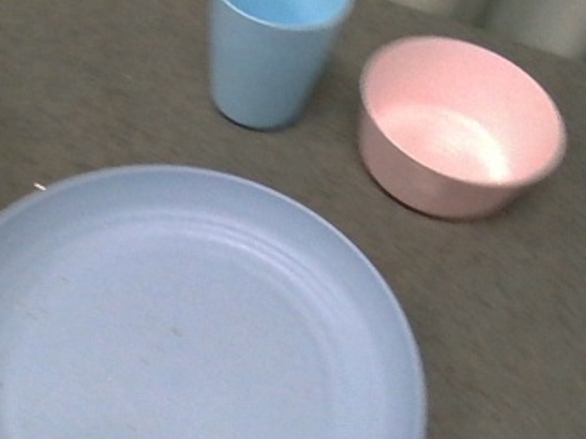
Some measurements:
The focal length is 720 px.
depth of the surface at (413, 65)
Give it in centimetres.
46 cm.

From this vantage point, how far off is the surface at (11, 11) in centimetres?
47 cm.

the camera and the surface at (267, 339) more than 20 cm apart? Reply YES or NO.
YES.

